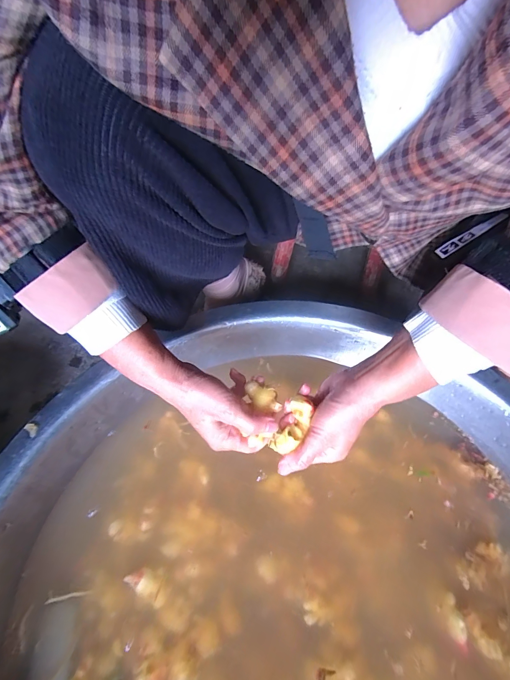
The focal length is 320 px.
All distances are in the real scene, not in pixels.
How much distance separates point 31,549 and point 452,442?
0.511m

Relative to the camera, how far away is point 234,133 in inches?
6.21

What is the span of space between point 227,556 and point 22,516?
0.730 ft

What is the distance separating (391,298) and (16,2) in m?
0.658

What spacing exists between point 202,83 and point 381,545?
47.0 centimetres

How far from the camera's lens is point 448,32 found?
0.146 meters

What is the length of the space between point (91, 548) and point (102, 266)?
0.323 meters

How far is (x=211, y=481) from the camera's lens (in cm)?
41.3

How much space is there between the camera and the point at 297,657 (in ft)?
1.105

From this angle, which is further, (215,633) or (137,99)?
(215,633)

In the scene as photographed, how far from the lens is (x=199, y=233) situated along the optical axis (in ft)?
0.800

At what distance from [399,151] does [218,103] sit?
0.095 metres

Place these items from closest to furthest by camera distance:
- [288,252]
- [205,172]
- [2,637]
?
[205,172]
[2,637]
[288,252]

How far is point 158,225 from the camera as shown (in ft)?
0.750

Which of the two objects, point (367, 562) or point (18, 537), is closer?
point (18, 537)

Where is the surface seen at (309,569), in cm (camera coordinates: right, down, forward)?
(6.1, 25.6, 37.4)

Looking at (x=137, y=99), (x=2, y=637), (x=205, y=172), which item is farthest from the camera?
(x=2, y=637)

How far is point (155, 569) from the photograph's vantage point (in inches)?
14.44

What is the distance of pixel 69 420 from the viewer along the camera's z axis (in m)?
0.363

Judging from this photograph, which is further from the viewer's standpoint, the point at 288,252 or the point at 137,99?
the point at 288,252

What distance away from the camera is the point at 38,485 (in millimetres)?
352

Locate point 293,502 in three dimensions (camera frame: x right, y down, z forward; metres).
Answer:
(0.047, 0.199, 0.408)

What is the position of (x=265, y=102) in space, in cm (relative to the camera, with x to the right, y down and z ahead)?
(0.5, -11.3, 15.0)
